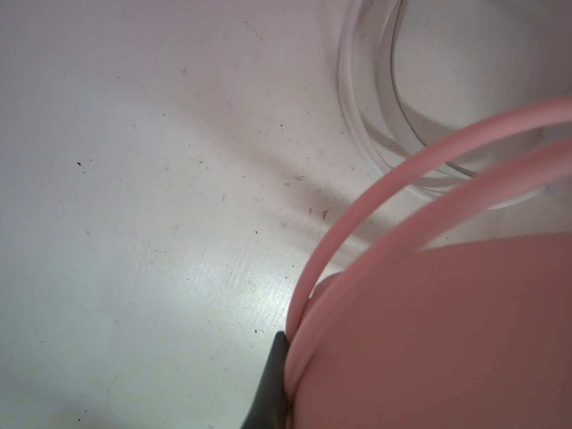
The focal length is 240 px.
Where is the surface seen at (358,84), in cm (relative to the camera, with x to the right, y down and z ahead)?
(5.7, -9.4, 18.3)

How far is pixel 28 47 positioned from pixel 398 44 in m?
0.272

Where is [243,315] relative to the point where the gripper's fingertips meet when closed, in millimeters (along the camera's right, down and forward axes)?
(-39, 34, 121)

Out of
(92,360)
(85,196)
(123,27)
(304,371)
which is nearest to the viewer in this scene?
(304,371)

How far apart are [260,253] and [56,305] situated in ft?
0.592

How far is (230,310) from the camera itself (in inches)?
8.45

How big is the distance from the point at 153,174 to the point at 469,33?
0.870 feet

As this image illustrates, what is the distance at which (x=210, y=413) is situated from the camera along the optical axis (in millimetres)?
233

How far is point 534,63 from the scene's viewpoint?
0.181m

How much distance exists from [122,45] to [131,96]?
0.107 ft

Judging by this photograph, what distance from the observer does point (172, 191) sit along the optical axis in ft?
0.642

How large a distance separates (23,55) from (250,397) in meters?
0.316

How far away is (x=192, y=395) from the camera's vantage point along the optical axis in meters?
0.229

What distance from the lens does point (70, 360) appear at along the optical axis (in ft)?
0.726

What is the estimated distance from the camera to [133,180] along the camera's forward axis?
0.194m

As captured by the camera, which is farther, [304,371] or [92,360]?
[92,360]

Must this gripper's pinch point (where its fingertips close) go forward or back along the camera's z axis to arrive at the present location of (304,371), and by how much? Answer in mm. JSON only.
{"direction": "back", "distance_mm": 30}

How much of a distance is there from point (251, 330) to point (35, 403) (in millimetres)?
209

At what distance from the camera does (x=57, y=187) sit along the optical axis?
19.4 cm

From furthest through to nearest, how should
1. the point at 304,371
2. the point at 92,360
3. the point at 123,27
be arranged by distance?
1. the point at 92,360
2. the point at 123,27
3. the point at 304,371

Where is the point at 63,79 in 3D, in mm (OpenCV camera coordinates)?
(-164, -94, 181)

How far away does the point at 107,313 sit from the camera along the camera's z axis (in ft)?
0.702

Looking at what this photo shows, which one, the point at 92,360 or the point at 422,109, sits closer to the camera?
the point at 422,109

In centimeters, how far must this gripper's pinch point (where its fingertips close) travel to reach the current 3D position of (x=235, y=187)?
13.0

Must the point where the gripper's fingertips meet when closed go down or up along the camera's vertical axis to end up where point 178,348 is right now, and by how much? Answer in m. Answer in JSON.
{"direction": "down", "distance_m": 0.063}

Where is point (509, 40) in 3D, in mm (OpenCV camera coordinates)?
(173, -125, 178)

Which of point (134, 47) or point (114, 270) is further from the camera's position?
point (114, 270)
